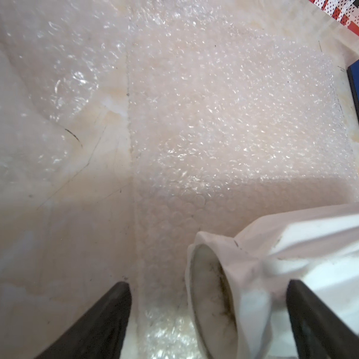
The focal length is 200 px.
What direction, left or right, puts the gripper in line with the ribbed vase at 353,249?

Right, no doubt.

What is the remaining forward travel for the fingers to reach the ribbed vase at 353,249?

The ribbed vase at 353,249 is 29 millimeters ahead.

